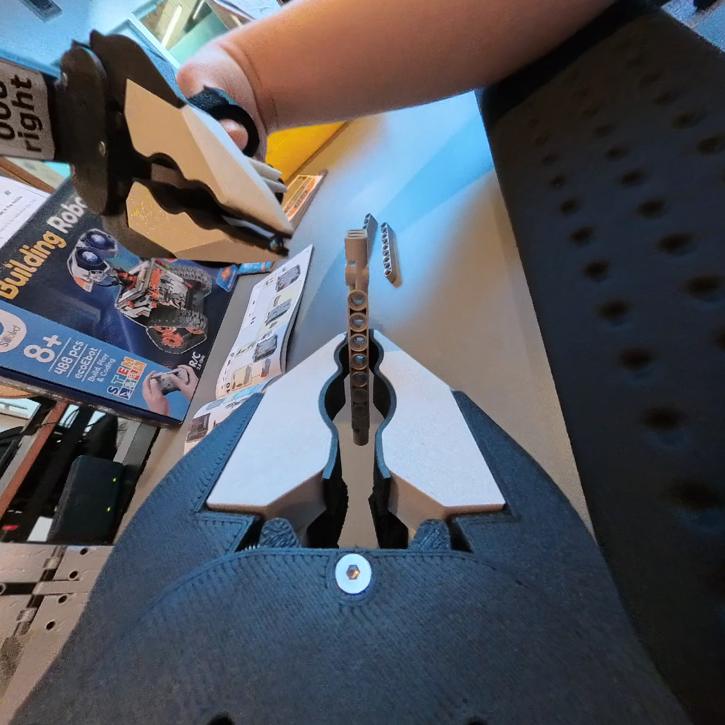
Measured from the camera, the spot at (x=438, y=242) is 23 centimetres away.
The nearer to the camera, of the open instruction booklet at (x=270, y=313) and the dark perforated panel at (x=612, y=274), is the dark perforated panel.
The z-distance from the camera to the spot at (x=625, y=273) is 12 centimetres.
